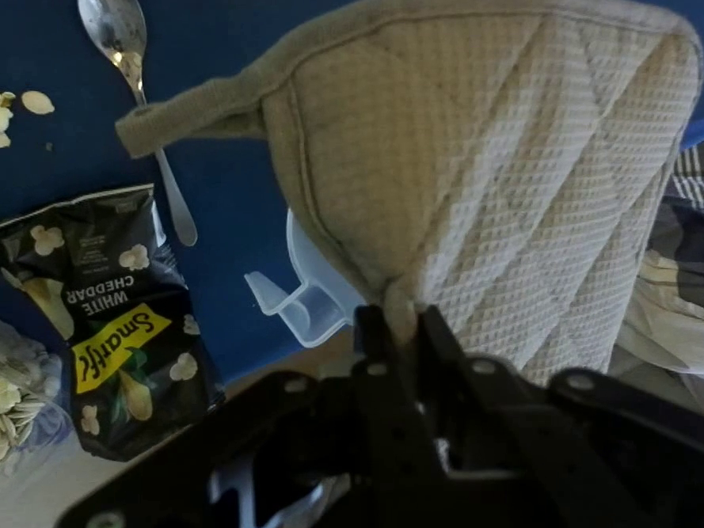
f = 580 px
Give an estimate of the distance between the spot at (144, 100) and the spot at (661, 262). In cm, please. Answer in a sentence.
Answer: As the crow flies, the spot at (144, 100) to the spot at (661, 262) is 100.7 cm.
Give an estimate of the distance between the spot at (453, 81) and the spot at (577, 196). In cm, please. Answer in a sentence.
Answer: As the crow flies, the spot at (453, 81) to the spot at (577, 196) is 6.5 cm.
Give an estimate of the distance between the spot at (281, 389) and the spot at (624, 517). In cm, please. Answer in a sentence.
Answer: As the crow flies, the spot at (281, 389) to the spot at (624, 517) is 6.3 cm.
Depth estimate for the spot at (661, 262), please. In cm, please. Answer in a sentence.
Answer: The z-distance from the camera to the spot at (661, 262) is 109.2 cm.
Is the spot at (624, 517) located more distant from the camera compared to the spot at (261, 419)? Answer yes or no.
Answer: No
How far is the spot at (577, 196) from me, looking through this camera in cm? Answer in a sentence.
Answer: From the viewpoint of this photo, the spot at (577, 196) is 20.2 cm away.
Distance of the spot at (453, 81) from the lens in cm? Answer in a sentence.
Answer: The spot at (453, 81) appears at a camera distance of 16.7 cm.
